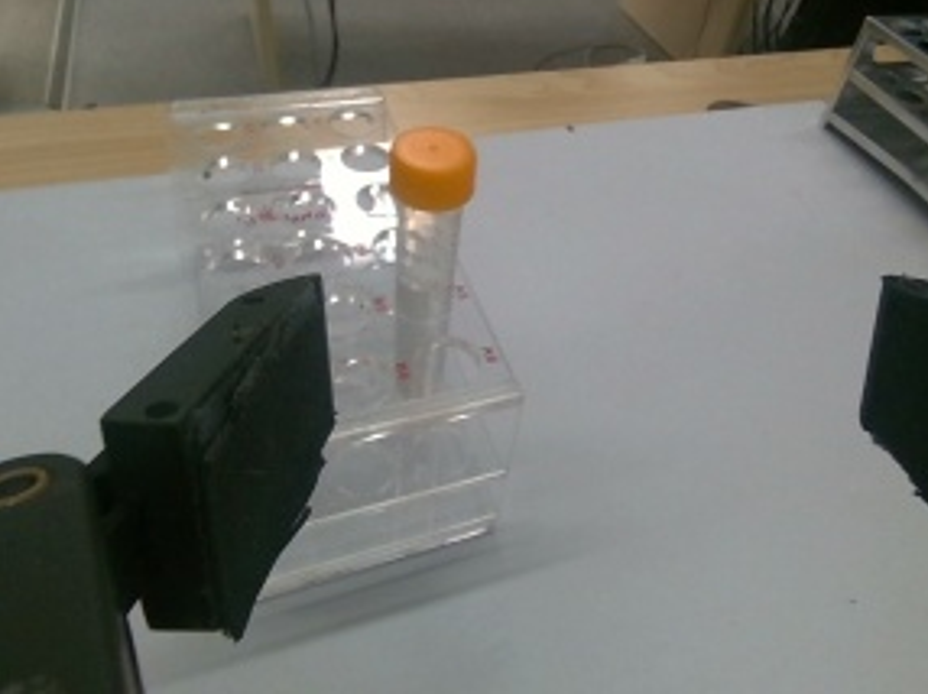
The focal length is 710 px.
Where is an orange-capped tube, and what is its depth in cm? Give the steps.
Pixel: (433, 150)
Opposite edges: (433, 128), (433, 390)
Apparent size = 390 − 128 = 262 px
Physical size ≈ 6.6 cm
Depth = focal length × physical size ÷ apparent size = 710 × 6.6 ÷ 262 = 17.9 cm
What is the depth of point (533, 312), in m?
0.303
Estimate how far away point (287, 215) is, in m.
0.224
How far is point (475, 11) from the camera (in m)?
2.120
